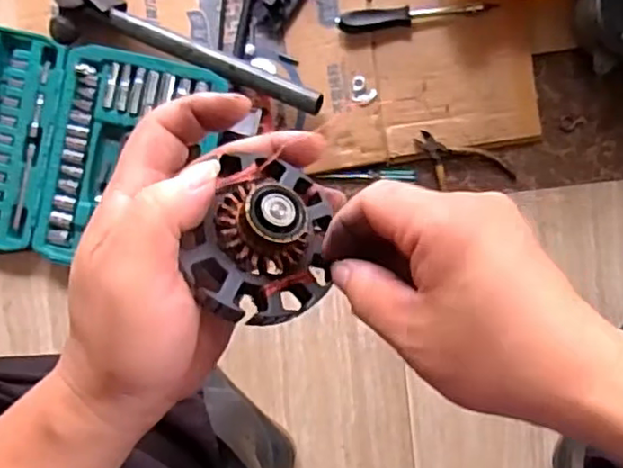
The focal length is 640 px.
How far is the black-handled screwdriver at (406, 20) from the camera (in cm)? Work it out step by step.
Edges: (336, 21), (490, 10)
Real size across the line of sight ≈ 16.8 cm
Size in the image = √((490 - 336)² + (21 - 10)²) = 154 px
Depth = focal length · real size / size in the image = 640 · 16.8 / 154 = 69.8 cm
